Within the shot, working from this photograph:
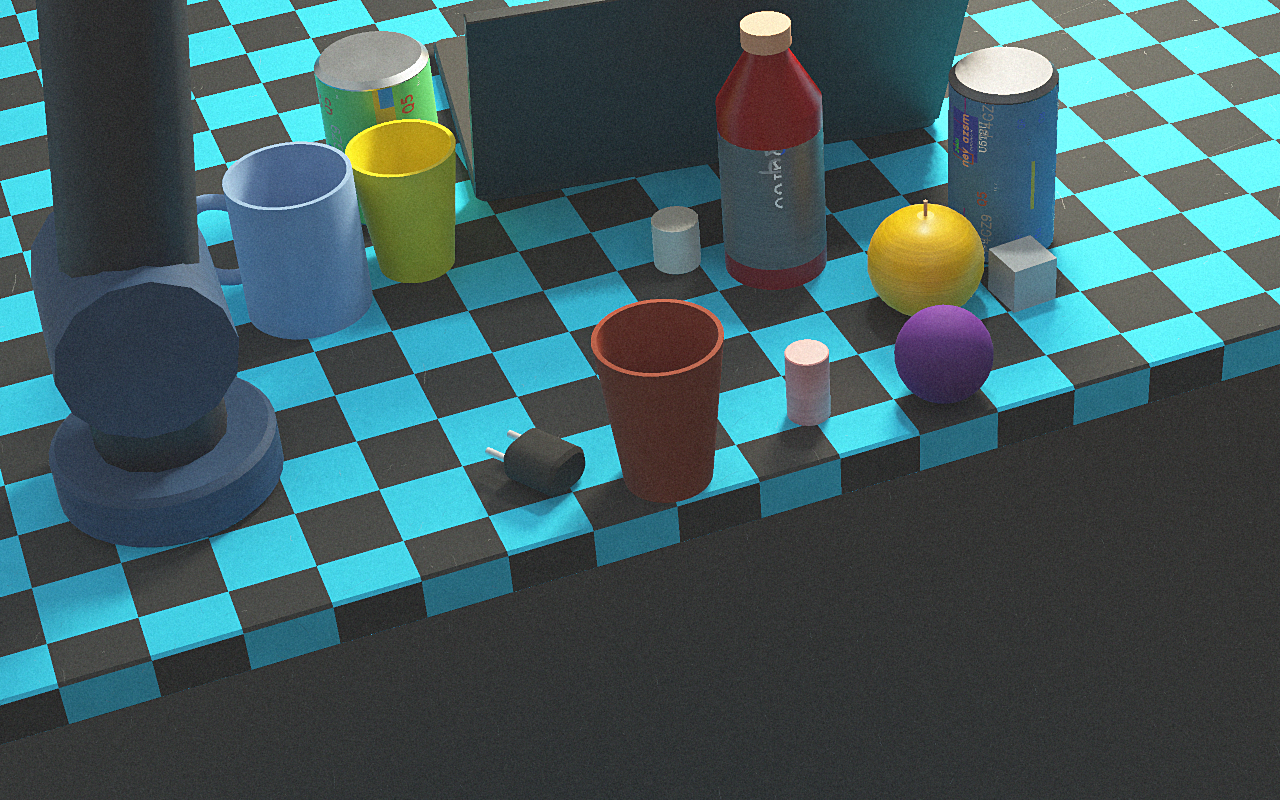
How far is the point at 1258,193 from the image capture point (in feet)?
5.152

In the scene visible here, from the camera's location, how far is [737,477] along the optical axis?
137.6 cm

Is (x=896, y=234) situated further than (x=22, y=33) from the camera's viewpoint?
No

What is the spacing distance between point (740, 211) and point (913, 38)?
17.5cm

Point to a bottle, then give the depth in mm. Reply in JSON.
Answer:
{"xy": [771, 161], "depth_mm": 1466}

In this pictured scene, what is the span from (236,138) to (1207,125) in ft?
2.188

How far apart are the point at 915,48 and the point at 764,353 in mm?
247

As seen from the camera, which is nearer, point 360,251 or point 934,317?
point 934,317

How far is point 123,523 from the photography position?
1.350 metres

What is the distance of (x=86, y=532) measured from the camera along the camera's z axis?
1370 mm

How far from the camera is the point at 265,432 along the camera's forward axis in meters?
1.383

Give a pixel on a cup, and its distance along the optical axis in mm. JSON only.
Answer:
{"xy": [407, 196], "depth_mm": 1509}

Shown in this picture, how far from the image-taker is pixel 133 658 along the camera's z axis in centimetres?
129.1

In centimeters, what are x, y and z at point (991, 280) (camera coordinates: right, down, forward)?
(21.5, -7.3, 149.8)

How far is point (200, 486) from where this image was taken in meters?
1.347

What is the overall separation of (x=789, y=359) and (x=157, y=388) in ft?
1.152

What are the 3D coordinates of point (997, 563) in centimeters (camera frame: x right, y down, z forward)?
(37.5, 17.2, 257.5)

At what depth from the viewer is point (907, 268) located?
144.7cm

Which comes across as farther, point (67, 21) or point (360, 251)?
point (360, 251)
